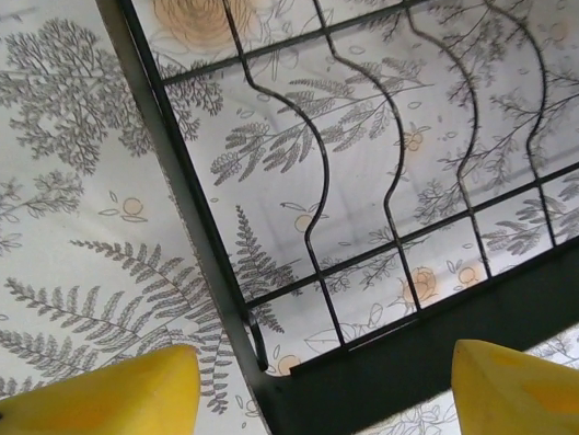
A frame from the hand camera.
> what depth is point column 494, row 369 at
7 centimetres
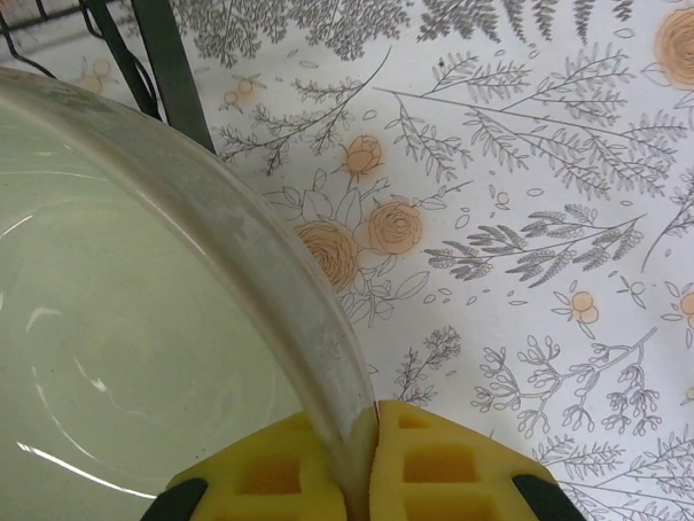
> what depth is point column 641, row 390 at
23 centimetres
